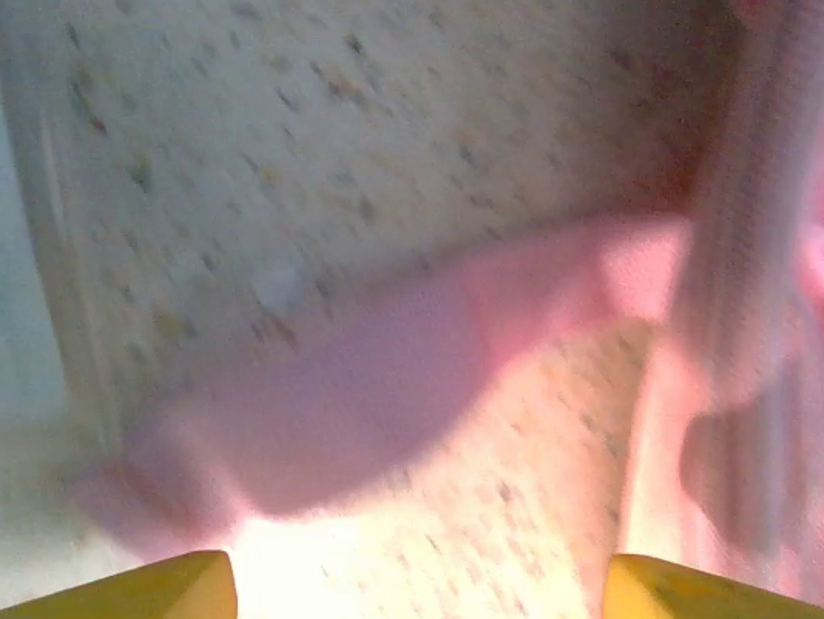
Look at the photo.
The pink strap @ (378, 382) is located 0.038 m from the end effector's fingertips.
